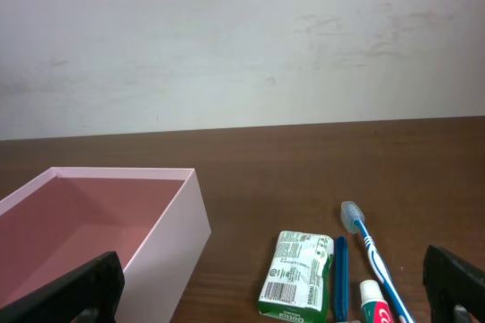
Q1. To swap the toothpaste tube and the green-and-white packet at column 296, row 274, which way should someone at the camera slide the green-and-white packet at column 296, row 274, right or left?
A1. Right

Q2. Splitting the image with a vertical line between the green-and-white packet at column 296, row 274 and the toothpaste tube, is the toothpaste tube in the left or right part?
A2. Right

